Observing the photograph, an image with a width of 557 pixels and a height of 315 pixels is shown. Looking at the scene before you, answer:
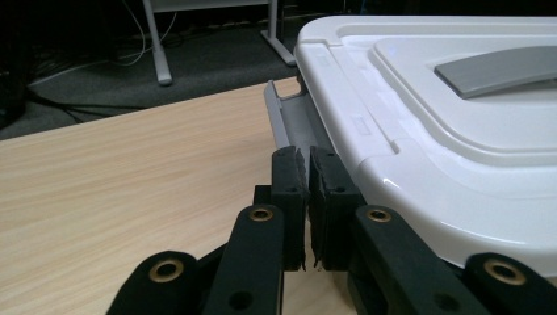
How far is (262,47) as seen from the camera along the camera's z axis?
189.8 centimetres

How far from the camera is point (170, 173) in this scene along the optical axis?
10.09 inches

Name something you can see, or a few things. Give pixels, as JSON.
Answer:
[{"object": "grey latch", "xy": [289, 121]}]

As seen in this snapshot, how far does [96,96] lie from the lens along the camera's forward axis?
140.8 centimetres

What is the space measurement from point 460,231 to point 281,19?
2.146 m

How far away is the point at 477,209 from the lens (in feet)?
0.276

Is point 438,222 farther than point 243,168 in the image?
No

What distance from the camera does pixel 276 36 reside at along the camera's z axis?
200.1 centimetres

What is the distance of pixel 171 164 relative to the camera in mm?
265

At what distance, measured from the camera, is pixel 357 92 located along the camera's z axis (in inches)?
6.08

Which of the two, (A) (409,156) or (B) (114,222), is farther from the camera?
(B) (114,222)

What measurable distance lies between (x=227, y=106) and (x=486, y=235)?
0.963 ft

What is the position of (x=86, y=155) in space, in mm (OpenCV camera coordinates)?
(-181, -1, 267)

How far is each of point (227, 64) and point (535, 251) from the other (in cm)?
176.8

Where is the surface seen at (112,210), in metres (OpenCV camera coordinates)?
(-0.131, 0.043, 0.225)

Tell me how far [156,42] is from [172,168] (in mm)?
1662

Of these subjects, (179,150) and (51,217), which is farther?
(179,150)

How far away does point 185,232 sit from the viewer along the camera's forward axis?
21.5cm
